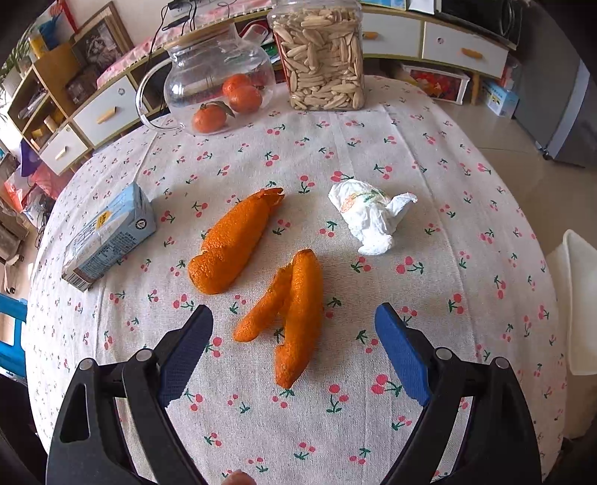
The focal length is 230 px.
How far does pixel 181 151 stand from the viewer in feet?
0.758

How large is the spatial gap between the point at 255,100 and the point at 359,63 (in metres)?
0.126

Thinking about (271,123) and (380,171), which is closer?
(380,171)

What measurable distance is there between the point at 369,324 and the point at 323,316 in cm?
2.8

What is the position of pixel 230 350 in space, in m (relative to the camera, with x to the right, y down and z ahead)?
(-0.040, 0.065, 0.130)

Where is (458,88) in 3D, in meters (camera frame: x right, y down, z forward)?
(0.719, -0.693, 0.625)

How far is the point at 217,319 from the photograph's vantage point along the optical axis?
0.141 m

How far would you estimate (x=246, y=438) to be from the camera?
0.103m

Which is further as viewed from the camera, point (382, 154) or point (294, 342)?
point (382, 154)

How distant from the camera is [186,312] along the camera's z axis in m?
0.146

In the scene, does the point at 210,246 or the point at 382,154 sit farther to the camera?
the point at 382,154

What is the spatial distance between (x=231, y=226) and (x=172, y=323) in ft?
0.275

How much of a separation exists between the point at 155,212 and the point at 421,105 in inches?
12.97

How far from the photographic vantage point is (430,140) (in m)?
0.181

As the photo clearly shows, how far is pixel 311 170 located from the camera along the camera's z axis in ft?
0.594

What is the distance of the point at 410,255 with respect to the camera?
13.7cm

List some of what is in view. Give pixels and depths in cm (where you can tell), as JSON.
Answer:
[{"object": "clear glass pitcher", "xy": [213, 82]}, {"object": "crumpled white paper tissue", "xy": [369, 215], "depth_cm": 12.8}, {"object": "pale blue drink carton", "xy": [108, 235], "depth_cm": 15.1}]

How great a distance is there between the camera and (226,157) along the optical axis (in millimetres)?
208
